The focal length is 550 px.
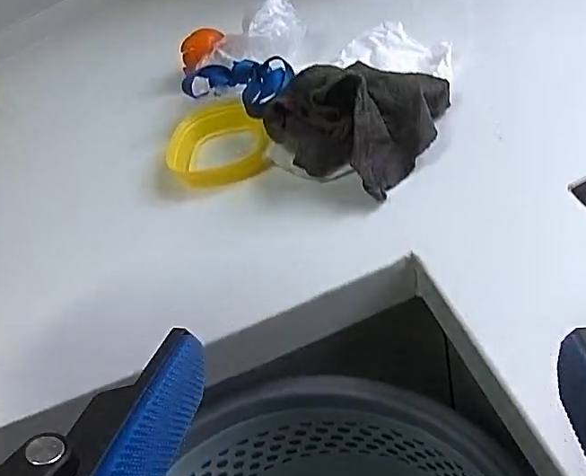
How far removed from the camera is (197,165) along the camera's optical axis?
0.373m

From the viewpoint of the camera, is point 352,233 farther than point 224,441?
No

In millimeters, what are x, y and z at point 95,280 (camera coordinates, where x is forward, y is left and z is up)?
(325, 122, -27)

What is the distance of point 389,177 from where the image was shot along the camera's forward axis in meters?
0.309

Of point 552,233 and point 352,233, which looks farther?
point 352,233

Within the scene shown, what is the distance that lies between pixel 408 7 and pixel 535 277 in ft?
1.023

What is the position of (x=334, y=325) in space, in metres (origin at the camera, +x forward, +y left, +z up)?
(0.295, -0.022, -0.047)

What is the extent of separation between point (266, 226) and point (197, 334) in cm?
7.6

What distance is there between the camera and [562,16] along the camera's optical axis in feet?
1.292

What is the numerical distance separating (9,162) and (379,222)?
35.7cm

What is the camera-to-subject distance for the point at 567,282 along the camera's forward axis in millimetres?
238

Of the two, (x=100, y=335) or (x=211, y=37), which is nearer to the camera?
(x=100, y=335)

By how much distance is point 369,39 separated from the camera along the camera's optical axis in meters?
0.390

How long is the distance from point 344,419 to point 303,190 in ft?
0.463

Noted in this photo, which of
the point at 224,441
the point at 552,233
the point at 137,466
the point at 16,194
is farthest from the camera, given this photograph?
the point at 16,194

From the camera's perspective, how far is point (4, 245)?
37.7cm

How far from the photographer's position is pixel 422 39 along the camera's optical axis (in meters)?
0.414

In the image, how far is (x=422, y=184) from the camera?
0.306 meters

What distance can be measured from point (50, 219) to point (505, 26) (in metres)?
0.386

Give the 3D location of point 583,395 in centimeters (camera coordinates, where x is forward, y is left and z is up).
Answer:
(9.3, -5.5, -3.1)

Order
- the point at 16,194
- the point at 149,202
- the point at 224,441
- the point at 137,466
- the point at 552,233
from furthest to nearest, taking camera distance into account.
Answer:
the point at 16,194
the point at 149,202
the point at 224,441
the point at 552,233
the point at 137,466

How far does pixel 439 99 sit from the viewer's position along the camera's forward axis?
327 mm

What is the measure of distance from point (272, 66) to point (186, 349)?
277 mm
